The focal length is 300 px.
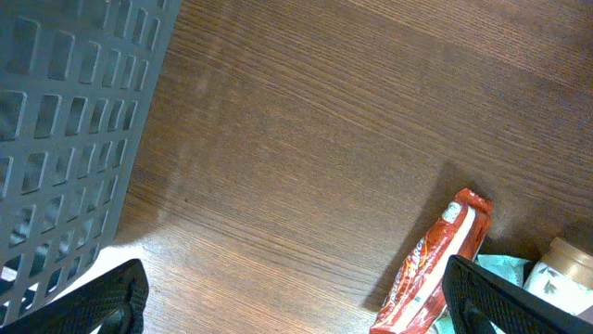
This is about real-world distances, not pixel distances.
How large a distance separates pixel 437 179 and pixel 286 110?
170mm

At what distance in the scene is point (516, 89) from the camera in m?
0.288

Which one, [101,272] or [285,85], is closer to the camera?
[285,85]

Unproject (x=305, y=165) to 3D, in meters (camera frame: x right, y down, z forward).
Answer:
(0.008, -0.003, 0.316)

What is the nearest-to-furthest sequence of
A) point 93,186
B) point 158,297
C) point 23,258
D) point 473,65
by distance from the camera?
point 23,258, point 93,186, point 473,65, point 158,297

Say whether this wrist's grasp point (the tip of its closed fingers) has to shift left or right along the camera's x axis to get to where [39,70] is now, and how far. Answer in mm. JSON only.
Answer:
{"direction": "left", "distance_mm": 147}

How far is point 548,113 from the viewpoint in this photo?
28.8 cm

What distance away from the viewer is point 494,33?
0.930 ft

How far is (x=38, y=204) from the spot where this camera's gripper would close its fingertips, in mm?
212

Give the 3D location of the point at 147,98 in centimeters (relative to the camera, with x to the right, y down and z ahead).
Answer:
(-15.5, -7.2, 31.0)

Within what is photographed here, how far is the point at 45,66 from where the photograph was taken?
17.3cm

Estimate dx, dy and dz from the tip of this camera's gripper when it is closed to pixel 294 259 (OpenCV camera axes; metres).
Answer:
(-0.003, 0.066, 0.235)

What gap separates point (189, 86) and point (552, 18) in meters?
0.357

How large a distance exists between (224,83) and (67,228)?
191mm

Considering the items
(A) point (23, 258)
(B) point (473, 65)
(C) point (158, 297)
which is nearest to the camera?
(A) point (23, 258)

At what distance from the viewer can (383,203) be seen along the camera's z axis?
0.314 metres

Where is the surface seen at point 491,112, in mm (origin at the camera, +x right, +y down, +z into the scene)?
(190, -54, 293)

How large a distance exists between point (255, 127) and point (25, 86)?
18.4 cm

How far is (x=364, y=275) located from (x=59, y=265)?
28.6cm

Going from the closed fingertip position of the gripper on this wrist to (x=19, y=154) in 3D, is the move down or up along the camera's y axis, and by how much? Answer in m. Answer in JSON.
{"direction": "up", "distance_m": 0.042}

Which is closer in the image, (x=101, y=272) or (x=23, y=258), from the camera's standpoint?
(x=23, y=258)

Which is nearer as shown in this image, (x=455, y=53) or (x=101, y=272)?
(x=455, y=53)

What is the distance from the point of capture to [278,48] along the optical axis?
303mm

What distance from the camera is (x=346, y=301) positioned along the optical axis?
33.2cm

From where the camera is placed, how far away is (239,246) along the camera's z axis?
33.4 centimetres

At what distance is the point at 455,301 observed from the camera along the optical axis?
0.088 meters

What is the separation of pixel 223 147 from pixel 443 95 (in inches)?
9.03
